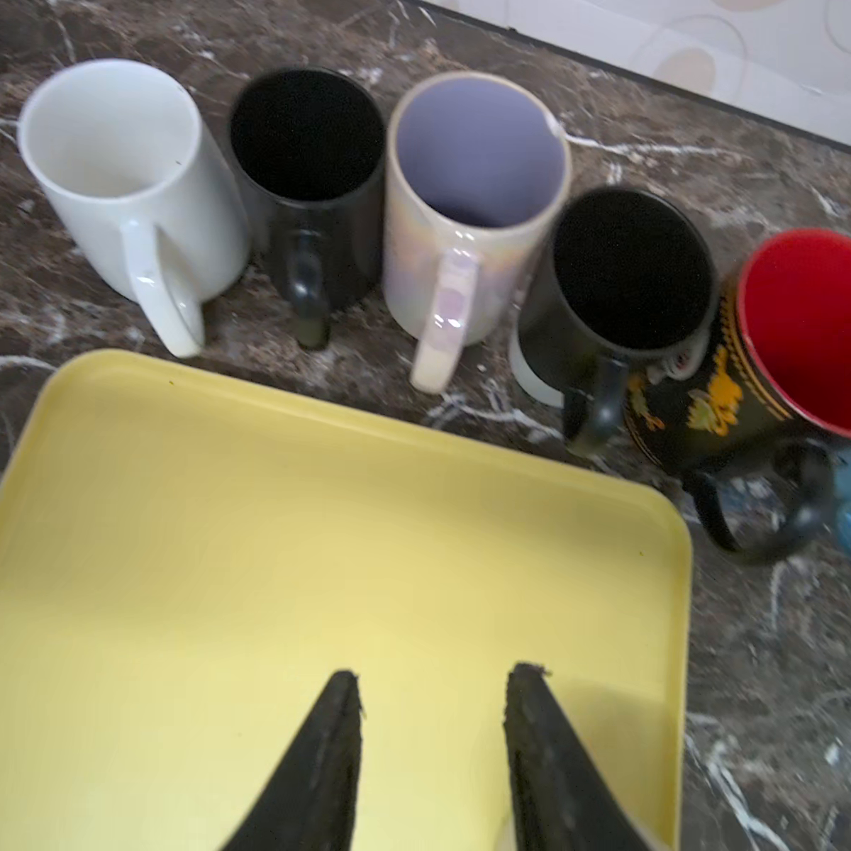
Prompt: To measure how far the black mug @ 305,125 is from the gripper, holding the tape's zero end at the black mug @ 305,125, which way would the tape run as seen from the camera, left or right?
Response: Right.

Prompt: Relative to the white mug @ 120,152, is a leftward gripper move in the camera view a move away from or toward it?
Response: Toward.

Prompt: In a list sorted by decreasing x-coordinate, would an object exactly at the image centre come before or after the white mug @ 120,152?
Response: Before.

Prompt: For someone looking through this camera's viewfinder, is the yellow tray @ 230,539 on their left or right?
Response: Left.

